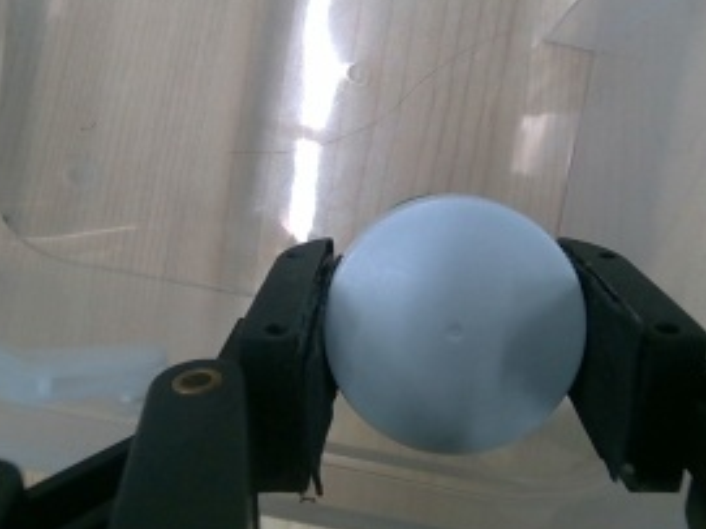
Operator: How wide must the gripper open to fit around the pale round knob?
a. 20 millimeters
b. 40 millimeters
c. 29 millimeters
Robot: b
